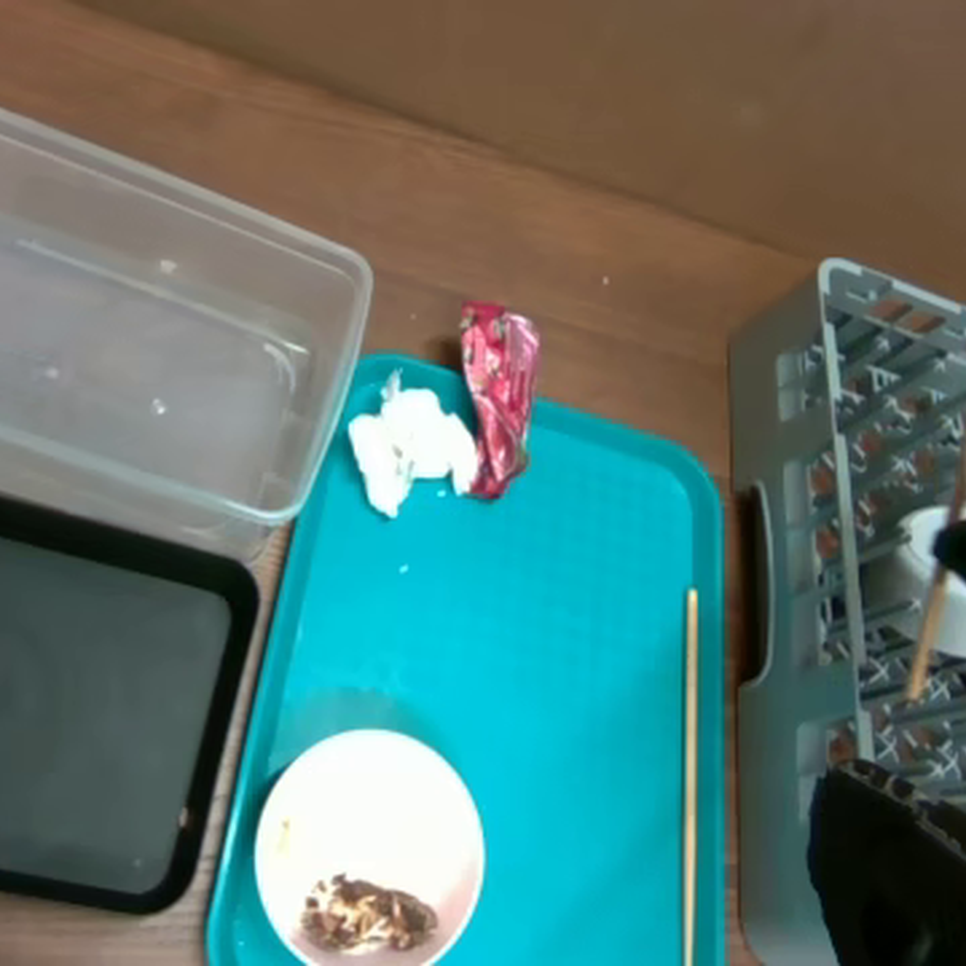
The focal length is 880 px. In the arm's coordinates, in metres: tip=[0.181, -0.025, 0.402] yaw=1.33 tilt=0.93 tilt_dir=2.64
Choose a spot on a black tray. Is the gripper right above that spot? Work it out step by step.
Black tray: at (1, 629)
Going straight down, the gripper lands at: (136, 863)
Offset right in the picture ≈ -0.085 m
Offset up in the picture ≈ 0.116 m
Picture right, in the arm's axes = (cos(yaw), sin(yaw)) = (cos(1.33), sin(1.33)) = (0.238, 0.971)
Picture up, in the arm's axes = (-sin(yaw), cos(yaw)) = (-0.971, 0.238)
Move = offset right × picture right + offset up × picture up = -0.085 × (0.238, 0.971) + 0.116 × (-0.971, 0.238) = (-0.133, -0.055) m
New position = tip + move = (0.181, -0.025) + (-0.133, -0.055) = (0.048, -0.080) m
Distance to move = √((-0.133)² + (-0.055)²) = 0.144 m
Lined up (within 0.02 m)? 0.144 ≥ 0.02, so no
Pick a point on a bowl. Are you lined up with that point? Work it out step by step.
Bowl: at (371, 817)
Going straight down, the gripper lands at: (136, 863)
Offset right in the picture ≈ 0.123 m
Offset up in the picture ≈ 0.025 m
Picture right, in the arm's axes = (cos(yaw), sin(yaw)) = (cos(1.33), sin(1.33)) = (0.238, 0.971)
Picture up, in the arm's axes = (-sin(yaw), cos(yaw)) = (-0.971, 0.238)
Move = offset right × picture right + offset up × picture up = 0.123 × (0.238, 0.971) + 0.025 × (-0.971, 0.238) = (0.005, 0.125) m
New position = tip + move = (0.181, -0.025) + (0.005, 0.125) = (0.186, 0.100) m
Distance to move = √(0.005² + 0.125²) = 0.125 m
Lined up (within 0.02 m)? 0.125 ≥ 0.02, so no
